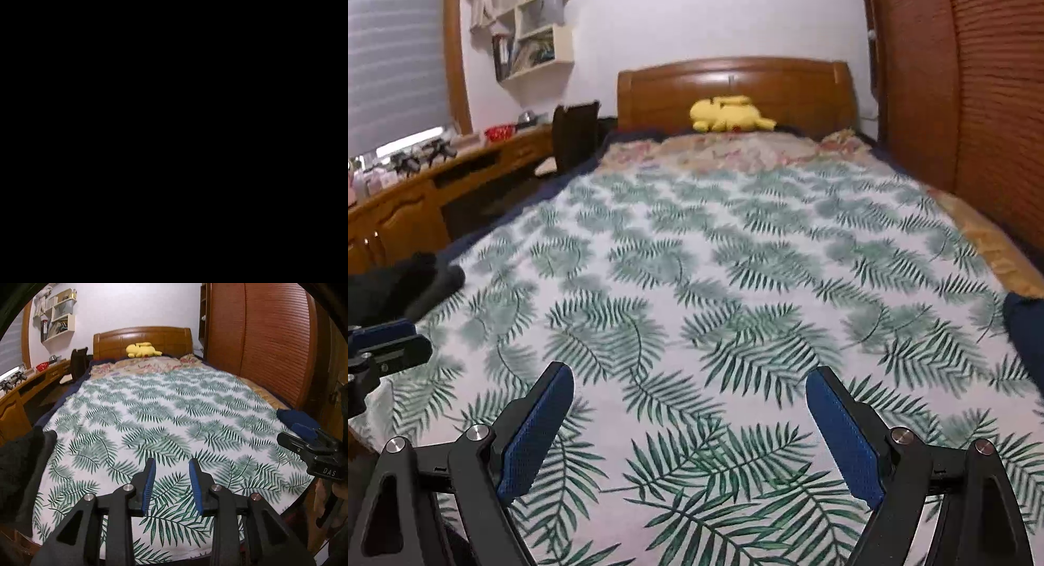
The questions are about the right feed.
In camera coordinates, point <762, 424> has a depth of 10.6 inches.
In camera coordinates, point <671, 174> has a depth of 45.3 inches.
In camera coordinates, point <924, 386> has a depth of 10.7 inches.
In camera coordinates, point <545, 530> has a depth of 6.9 inches.
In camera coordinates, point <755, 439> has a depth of 10.1 inches.
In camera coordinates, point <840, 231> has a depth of 23.3 inches.
